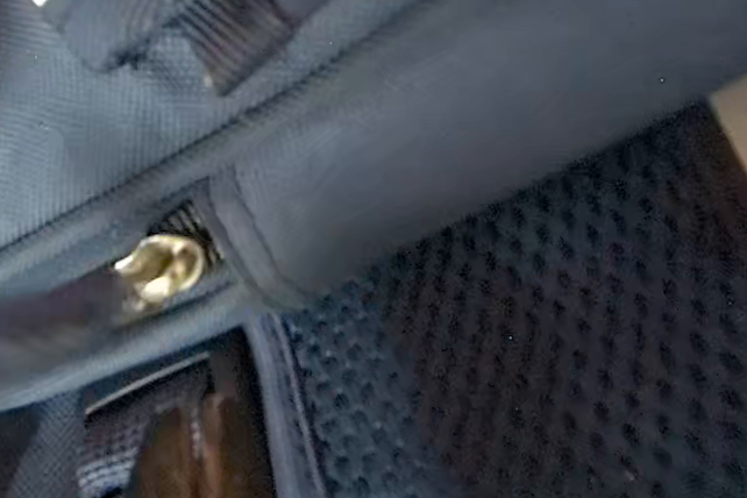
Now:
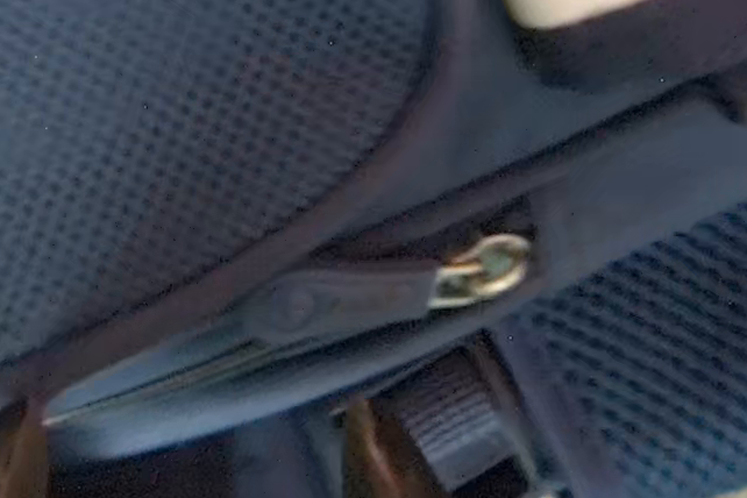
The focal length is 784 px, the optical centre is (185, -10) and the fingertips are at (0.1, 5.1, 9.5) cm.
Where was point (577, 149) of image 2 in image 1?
[224, 140]
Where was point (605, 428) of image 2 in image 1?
[334, 480]
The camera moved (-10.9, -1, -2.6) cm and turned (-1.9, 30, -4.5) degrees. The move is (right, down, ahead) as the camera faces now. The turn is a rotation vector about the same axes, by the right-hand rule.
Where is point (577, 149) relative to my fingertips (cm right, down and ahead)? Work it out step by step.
Same point in image 1: (224, 140)
Lens distortion: small
Corrected for the turn = (224, 140) rotated by (1.9, -30, 4.5) degrees = (-229, 115)
Shift in x = -229 - 577 = -806 px
Pixels from centre = -229 - 185 = -414 px
Depth = (focal length · move right - pixels from centre · move ahead) / shift = (784 · (-10.9) - (-414) · (-2.6)) / (-806) = (-8545.6 - 1076.4) / (-806) = -9622 / (-806) = 11.9 cm
Right of the camera = (x - centre x) · depth / focal length = (577 - 185) · 11.9 / 784 = 6.0 cm
Down from the camera = (y - centre y) · depth / focal length = (149 - (-10)) · 11.9 / 784 = 2.4 cm
Offset = (right, down, depth) - fingertips = (6.0, 2.4, 11.9) - (0.1, 5.1, 9.5) = (5.9, -2.7, 2.4) cm
Between the fingers? no
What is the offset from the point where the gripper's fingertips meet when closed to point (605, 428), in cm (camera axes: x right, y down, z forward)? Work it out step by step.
Same point in image 1: (334, 480)
Lens distortion: small
Corrected for the turn = (334, 480) rotated by (1.9, -30, 4.5) degrees = (-128, 463)
Shift in x = -128 - 605 = -733 px
Pixels from centre = -128 - 185 = -313 px
Depth = (focal length · move right - pixels from centre · move ahead) / shift = (784 · (-10.9) - (-313) · (-2.6)) / (-733) = (-8545.6 - 813.8) / (-733) = -9359.4 / (-733) = 12.8 cm
Right of the camera ≈ 6.9 cm
Down from the camera ≈ 6.7 cm
Offset = (right, down, depth) - fingertips = (6.9, 6.7, 12.8) - (0.1, 5.1, 9.5) = (6.8, 1.6, 3.3) cm
Between the fingers? no
